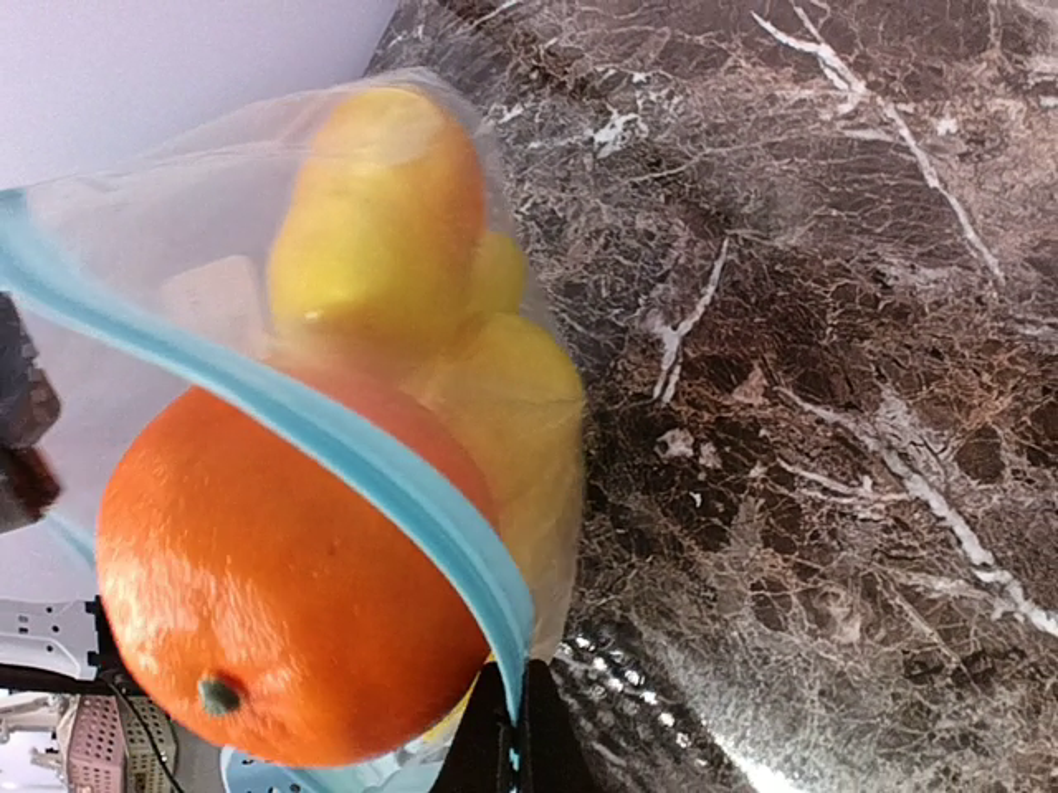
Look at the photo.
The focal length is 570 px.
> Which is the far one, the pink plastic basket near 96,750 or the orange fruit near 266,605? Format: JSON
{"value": "pink plastic basket"}
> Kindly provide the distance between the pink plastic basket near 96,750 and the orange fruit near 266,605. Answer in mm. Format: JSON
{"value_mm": 838}
